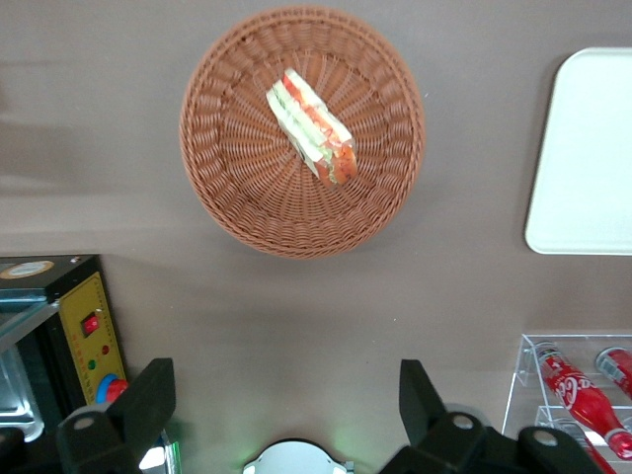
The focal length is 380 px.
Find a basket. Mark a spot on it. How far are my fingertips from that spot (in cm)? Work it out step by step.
Where the fingertips would meet: at (290, 364), depth ≈ 16.3 cm
Basket: at (251, 180), depth ≈ 51.7 cm
Forward = object depth - fingertip depth = 51.7 - 16.3 = 35.4 cm
Right of the fingertips ≈ -7.9 cm
Down from the fingertips ≈ -13.6 cm
Straight-line distance = sqrt(forward^2 + right^2 + down^2) = sqrt(35.4^2 + (-7.9)^2 + (-13.6)^2) = 38.7 cm
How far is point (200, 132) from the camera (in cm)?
47.5
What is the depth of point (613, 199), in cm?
52.5
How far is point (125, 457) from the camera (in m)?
0.085
